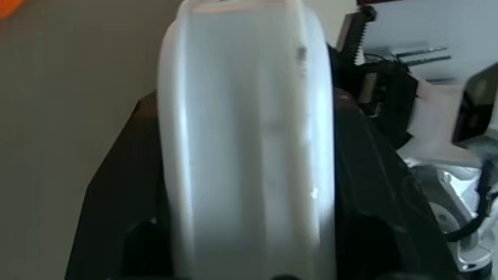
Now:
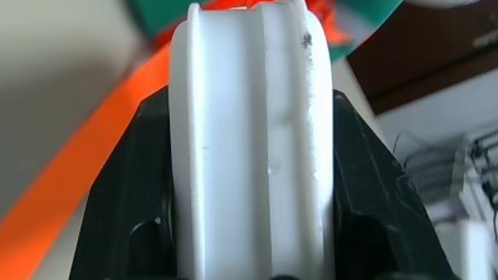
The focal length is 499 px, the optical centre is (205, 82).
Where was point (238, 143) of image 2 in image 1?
moved
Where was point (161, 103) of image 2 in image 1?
on the gripper
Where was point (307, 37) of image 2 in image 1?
moved
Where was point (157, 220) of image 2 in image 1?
on the gripper
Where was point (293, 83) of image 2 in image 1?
moved
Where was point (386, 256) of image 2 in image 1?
on the gripper
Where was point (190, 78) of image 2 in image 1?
moved
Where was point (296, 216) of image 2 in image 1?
moved
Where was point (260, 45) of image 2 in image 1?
moved
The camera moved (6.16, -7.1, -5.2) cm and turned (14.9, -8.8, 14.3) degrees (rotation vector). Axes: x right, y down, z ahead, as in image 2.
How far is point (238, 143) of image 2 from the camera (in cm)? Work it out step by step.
Match in image 1: it moved, so can't triangulate
Depth by eye ~ 8.6 cm
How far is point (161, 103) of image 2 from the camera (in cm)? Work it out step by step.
Match in image 1: it moves with the camera, so can't triangulate
Depth by eye ~ 11.1 cm
